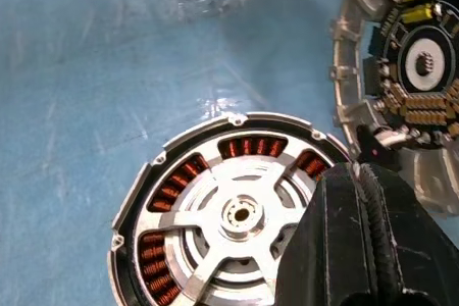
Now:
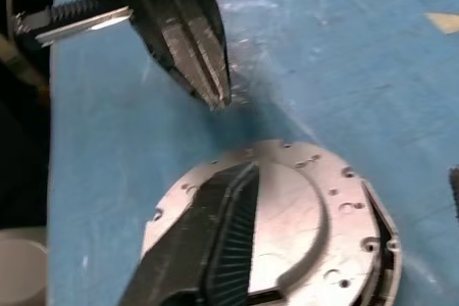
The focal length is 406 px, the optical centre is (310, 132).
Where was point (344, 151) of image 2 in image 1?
hidden
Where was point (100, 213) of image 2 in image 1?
[18, 181]
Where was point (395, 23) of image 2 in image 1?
out of view
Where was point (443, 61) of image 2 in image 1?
hidden
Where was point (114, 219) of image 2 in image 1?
[35, 189]
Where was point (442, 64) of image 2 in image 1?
hidden
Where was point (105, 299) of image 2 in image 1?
[16, 279]
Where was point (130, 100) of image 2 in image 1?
[64, 57]
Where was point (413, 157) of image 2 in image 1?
hidden
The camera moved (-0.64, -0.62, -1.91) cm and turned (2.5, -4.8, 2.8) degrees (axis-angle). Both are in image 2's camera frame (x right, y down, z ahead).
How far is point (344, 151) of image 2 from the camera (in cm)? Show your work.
In image 1: hidden, so can't triangulate
Estimated depth ≈ 22.2 cm
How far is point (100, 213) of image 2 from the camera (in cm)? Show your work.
In image 1: (18, 181)
Lens distortion: small
Without the rotation = (18, 181) rotated by (-2.5, 4.8, -2.8) degrees = (68, 209)
Shift in x = 68 − 100 = -32 px
Pixels from centre = 68 − 310 = -242 px
Depth = (focal length × move right − pixels from centre × move ahead) ÷ shift = (406 × (-0.64) − (-242) × (-1.91)) ÷ (-32) = (-259.84 − 462.22) ÷ (-32) = -722.06 ÷ (-32) = 22.6 cm
